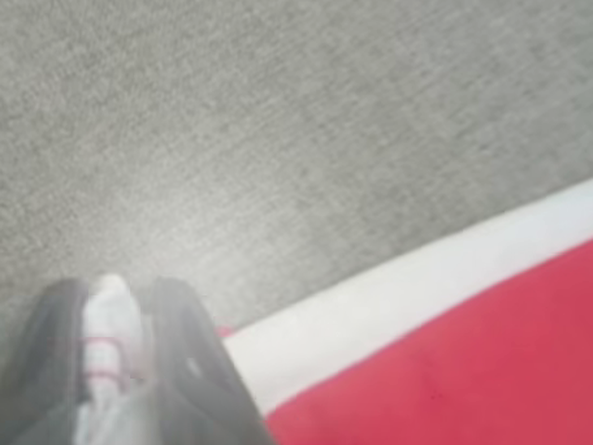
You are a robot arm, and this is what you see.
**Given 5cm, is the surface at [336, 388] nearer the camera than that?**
no

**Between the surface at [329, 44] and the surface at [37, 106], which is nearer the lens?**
the surface at [37, 106]

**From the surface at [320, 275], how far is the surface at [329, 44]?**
4.6cm

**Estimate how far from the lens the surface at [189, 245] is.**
10.4cm

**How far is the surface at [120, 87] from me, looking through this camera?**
10.9cm

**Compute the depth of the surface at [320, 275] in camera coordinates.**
11.2cm

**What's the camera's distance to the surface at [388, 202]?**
12.2cm

